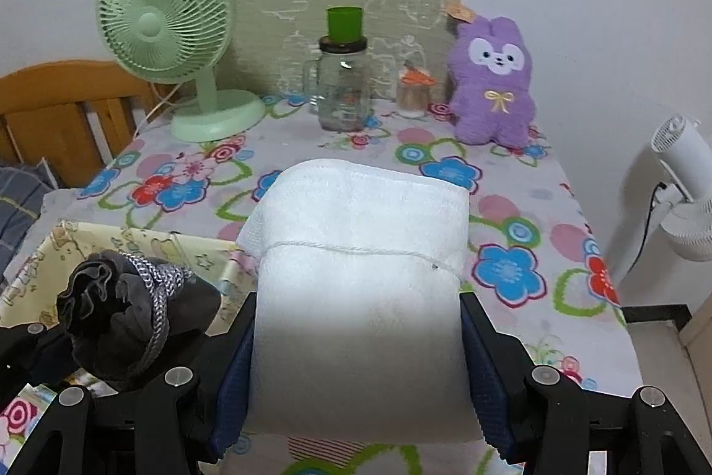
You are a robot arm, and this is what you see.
Q: Quick check: the rolled white towel at [359, 276] wider than 0.08 m? (yes/no)
A: no
Q: If I'm looking through this camera, how far away is the flowered tablecloth at [514, 270]?
A: 0.362 m
Q: Tell me the distance between the camera and the purple plush bunny at [495, 90].
A: 0.518 m
Q: Where along the depth axis is the rolled white towel at [359, 276], counting from the camera?
A: 0.102 m
